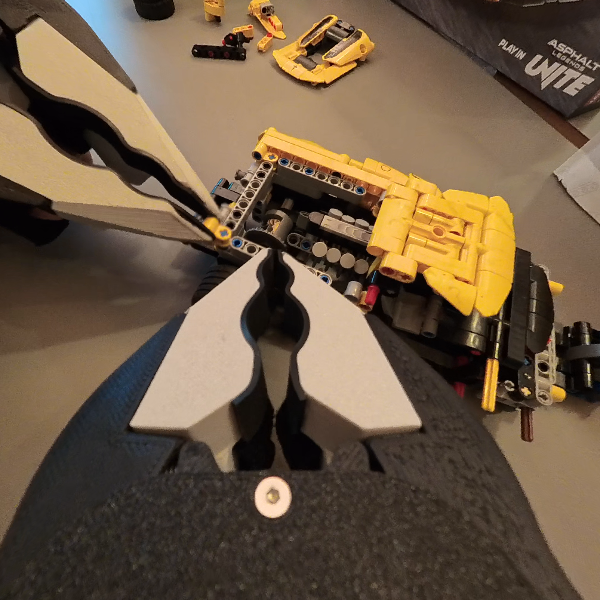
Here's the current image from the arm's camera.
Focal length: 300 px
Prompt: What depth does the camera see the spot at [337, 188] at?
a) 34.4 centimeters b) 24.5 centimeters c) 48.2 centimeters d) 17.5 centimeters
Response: d

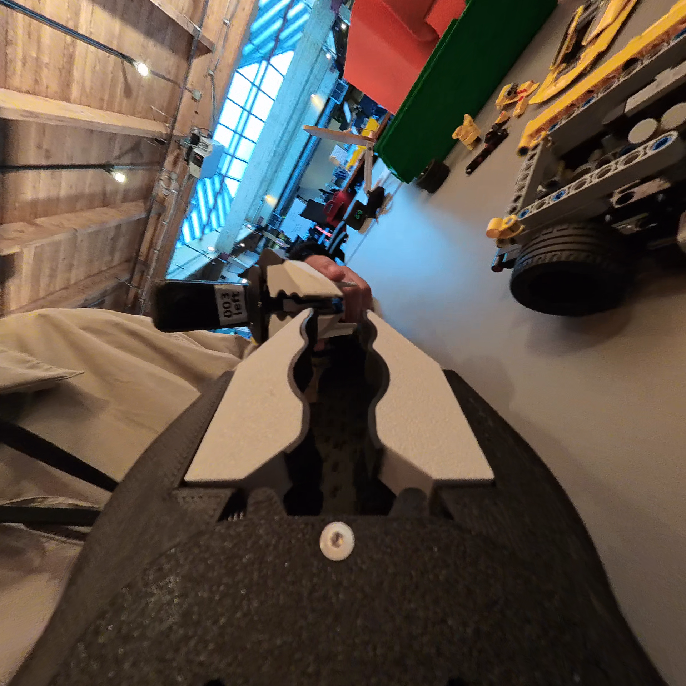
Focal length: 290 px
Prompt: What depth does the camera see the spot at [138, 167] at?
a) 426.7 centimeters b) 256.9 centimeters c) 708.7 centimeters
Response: a

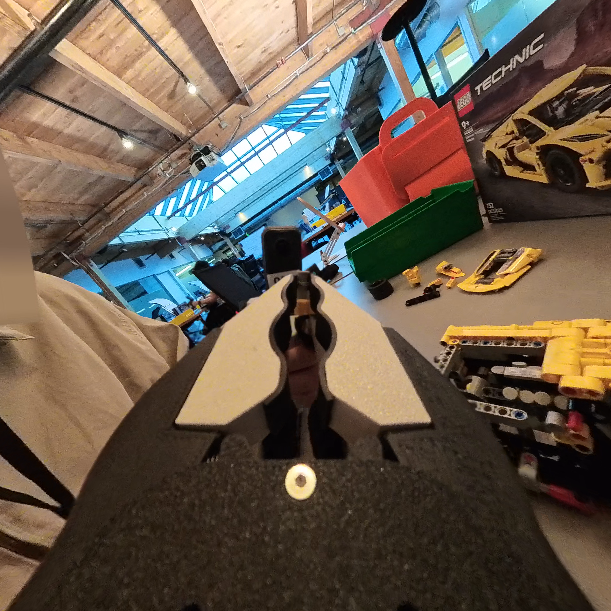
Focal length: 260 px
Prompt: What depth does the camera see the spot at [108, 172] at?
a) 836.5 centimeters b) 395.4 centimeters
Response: b

